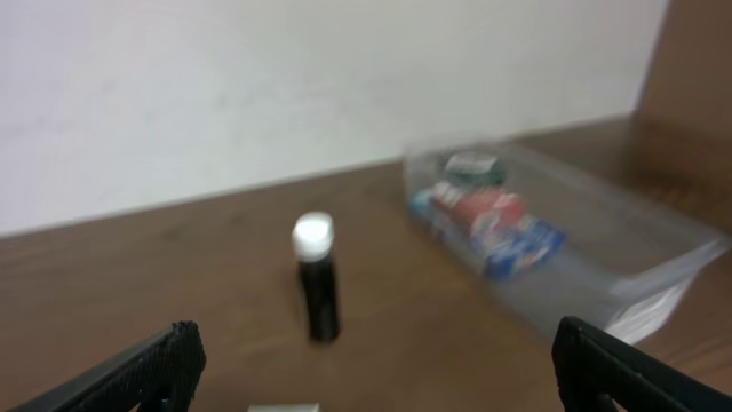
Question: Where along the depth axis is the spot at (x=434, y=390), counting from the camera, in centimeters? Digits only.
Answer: 29.5

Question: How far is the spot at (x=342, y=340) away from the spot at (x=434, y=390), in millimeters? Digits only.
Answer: 93

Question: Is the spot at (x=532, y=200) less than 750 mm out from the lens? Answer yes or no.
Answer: Yes

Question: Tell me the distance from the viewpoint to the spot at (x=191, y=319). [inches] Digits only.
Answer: 14.5

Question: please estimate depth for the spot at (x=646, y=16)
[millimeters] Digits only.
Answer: 828

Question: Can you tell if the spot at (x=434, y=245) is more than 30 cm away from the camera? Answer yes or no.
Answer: Yes

